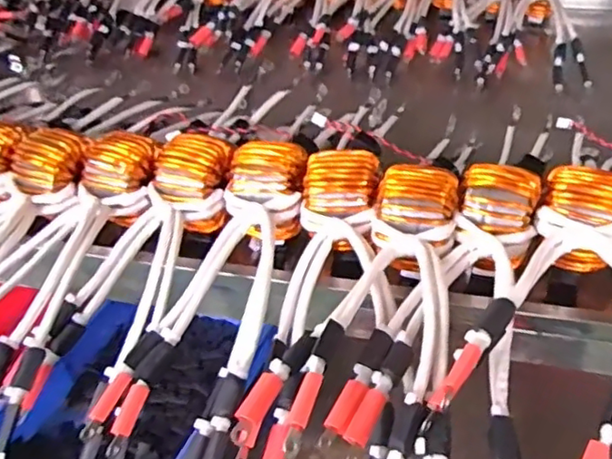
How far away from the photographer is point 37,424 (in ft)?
2.65

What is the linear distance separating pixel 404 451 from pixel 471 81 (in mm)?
610

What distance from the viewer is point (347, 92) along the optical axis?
846 mm

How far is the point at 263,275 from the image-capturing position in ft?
1.53

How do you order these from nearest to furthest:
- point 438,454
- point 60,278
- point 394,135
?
point 438,454, point 60,278, point 394,135

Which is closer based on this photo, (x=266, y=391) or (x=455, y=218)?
(x=266, y=391)

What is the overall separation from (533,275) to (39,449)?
27.85 inches

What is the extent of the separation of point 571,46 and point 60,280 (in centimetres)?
69.5

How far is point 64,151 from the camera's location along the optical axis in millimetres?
568

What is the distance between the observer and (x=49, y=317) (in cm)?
47.2

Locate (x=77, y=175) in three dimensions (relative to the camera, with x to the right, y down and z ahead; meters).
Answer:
(-0.207, -0.047, 0.574)

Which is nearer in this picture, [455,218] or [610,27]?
[455,218]

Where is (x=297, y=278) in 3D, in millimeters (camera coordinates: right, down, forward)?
(-6, 39, 474)

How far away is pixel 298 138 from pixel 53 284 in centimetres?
26.0

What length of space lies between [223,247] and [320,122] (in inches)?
7.11

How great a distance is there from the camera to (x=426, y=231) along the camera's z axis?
46.2cm

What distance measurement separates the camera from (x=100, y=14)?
3.239 feet

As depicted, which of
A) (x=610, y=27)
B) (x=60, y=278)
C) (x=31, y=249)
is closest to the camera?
(x=60, y=278)

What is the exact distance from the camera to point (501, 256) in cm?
43.8

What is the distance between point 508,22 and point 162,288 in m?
0.66

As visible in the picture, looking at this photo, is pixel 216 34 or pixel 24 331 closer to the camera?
pixel 24 331

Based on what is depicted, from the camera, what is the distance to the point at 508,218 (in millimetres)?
469

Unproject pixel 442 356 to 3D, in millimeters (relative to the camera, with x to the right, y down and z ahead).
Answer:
(87, 81, 366)
